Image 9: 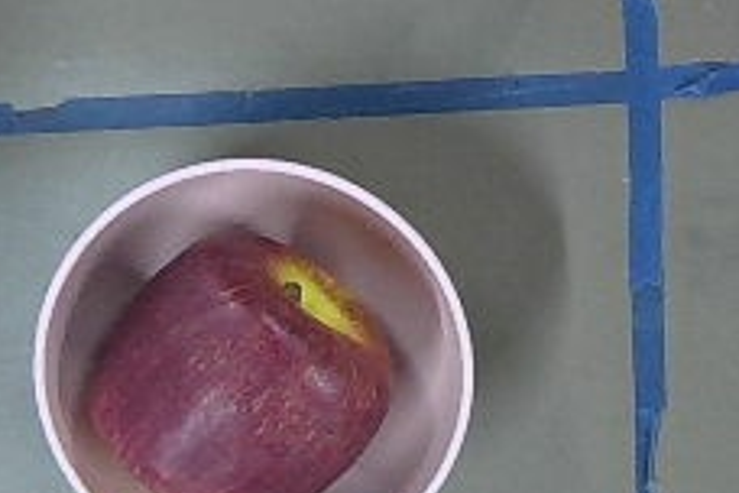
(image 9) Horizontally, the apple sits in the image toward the left.
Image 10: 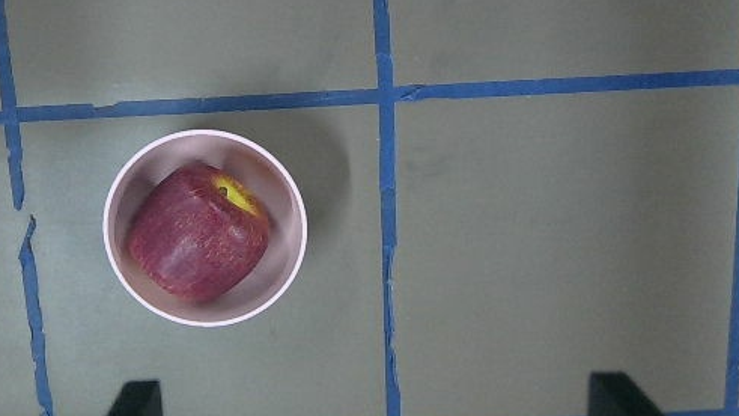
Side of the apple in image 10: left.
